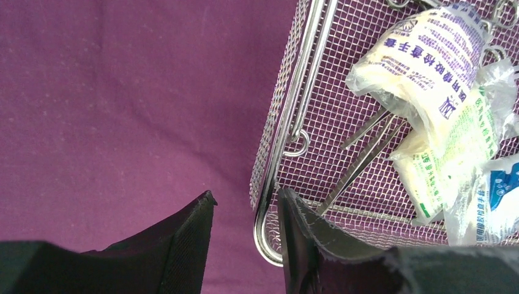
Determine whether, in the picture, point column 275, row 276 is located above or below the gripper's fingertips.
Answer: Below
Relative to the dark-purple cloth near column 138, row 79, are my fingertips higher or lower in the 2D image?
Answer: Lower
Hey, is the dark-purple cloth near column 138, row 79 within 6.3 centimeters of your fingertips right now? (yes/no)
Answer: No
